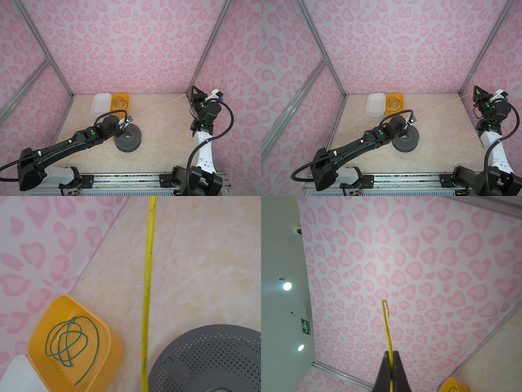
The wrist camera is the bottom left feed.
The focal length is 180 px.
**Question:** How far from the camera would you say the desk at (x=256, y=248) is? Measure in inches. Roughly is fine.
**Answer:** ~12 in

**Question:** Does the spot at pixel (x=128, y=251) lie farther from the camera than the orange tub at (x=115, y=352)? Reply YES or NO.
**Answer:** YES

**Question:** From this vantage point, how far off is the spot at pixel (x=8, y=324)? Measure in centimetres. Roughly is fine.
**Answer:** ~51 cm

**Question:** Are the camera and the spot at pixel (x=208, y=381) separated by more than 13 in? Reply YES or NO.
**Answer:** NO

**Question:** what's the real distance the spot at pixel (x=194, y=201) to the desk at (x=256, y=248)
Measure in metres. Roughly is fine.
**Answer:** ~0.20 m

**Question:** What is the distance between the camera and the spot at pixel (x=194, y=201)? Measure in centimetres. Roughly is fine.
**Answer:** ~44 cm

